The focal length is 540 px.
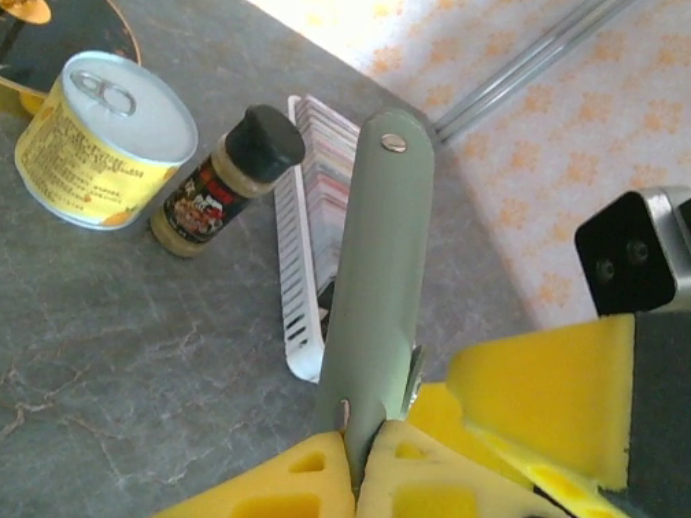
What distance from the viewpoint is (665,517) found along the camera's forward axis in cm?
9.0

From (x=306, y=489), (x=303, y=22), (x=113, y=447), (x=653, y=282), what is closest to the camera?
(x=306, y=489)

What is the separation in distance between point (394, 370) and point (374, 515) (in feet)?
0.123

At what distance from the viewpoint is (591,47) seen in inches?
32.04

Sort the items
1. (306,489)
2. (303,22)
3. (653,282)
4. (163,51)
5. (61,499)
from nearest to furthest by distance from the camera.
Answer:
(306,489)
(653,282)
(61,499)
(163,51)
(303,22)

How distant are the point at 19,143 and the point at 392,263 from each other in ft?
0.877

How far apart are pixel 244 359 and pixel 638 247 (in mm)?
234

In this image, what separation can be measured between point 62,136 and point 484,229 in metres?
0.654

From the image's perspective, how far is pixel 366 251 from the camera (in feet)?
0.361

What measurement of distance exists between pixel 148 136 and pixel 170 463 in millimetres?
167

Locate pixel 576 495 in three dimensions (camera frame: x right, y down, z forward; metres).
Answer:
(0.044, 0.045, 0.102)

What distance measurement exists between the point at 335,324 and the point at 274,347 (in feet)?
0.856

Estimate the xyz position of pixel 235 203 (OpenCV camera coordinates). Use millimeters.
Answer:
(-64, -32, 314)

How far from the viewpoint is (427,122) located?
90.4 centimetres

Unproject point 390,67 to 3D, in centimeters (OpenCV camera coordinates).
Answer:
(6.7, -28.5, 80.2)

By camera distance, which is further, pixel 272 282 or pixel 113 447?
pixel 272 282

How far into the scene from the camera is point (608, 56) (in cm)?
79.4

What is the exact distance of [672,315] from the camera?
105 mm

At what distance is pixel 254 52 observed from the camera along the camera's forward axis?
0.569 meters

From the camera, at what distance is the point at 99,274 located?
29.3 centimetres

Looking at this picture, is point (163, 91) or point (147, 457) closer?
point (147, 457)

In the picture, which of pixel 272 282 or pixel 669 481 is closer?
pixel 669 481

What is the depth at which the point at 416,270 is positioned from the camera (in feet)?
0.369
